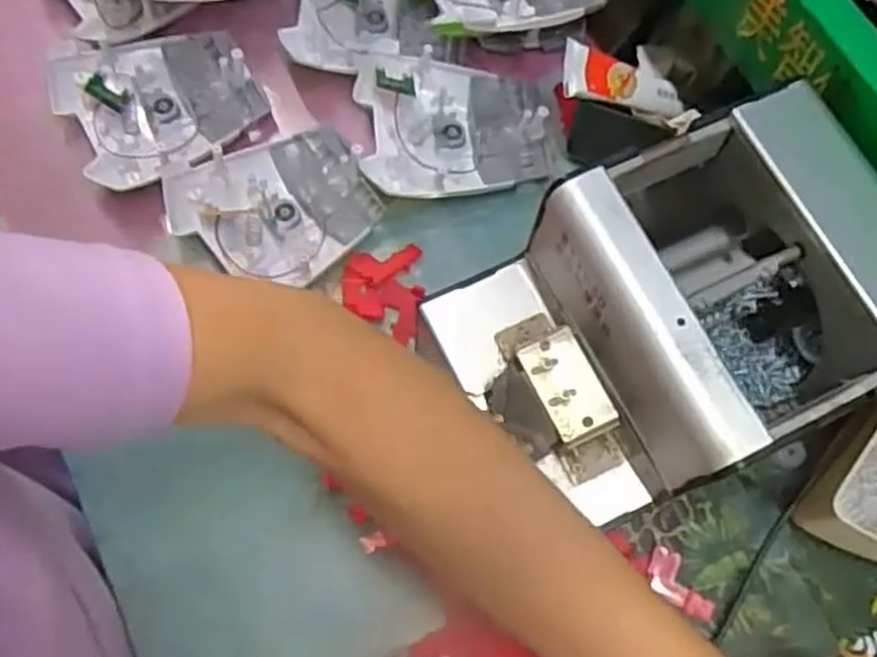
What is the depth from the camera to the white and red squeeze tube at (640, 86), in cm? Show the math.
Edge pixels: (563, 68), (700, 115)
Actual size parallel to the image plane ≈ 7.8 cm
Size in pixels = sqrt((700 - 563)^2 + (115 - 68)^2) = 145 px
Focal length ≈ 800 px
Distance from the camera = focal length * actual size / size in pixels = 800 * 7.8 / 145 = 43.0 cm
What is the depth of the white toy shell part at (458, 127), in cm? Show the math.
Edge pixels: (354, 101), (555, 112)
Actual size parallel to the image plane ≈ 11.8 cm
Size in pixels = sqrt((555 - 354)^2 + (112 - 101)^2) = 201 px
Distance from the camera = focal length * actual size / size in pixels = 800 * 11.8 / 201 = 47.0 cm
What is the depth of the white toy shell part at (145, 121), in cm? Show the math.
Edge pixels: (54, 113), (233, 40)
Actual size parallel to the image plane ≈ 11.4 cm
Size in pixels = sqrt((233 - 54)^2 + (113 - 40)^2) = 193 px
Distance from the camera = focal length * actual size / size in pixels = 800 * 11.4 / 193 = 47.3 cm
